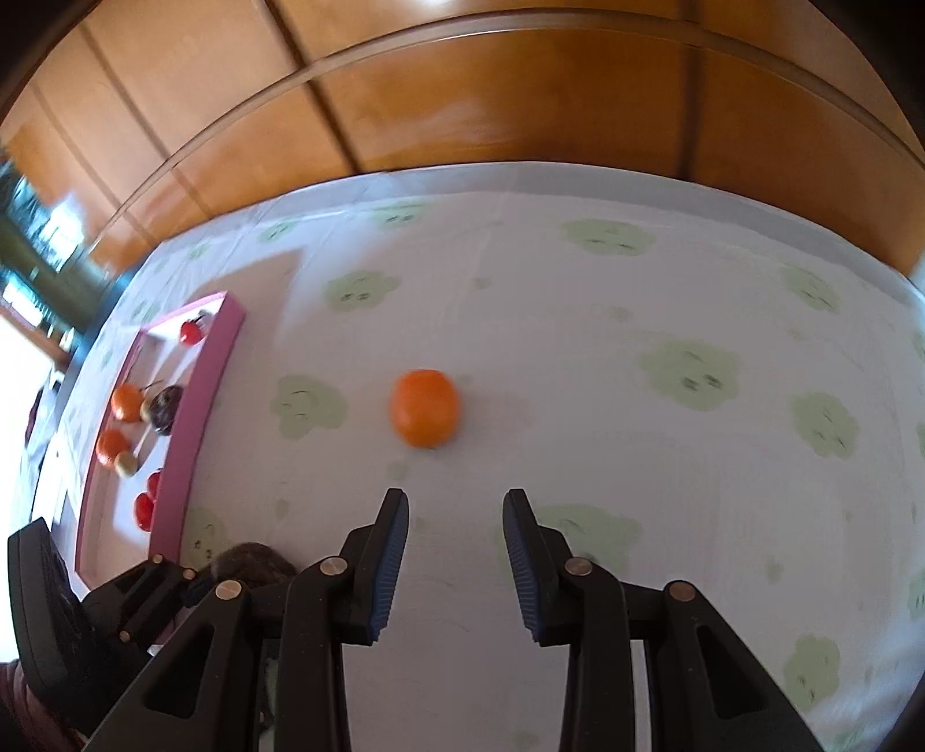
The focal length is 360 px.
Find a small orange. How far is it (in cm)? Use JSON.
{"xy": [425, 400], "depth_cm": 16.8}
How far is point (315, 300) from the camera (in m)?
0.26
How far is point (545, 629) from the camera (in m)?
0.06
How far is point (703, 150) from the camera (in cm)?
20.8
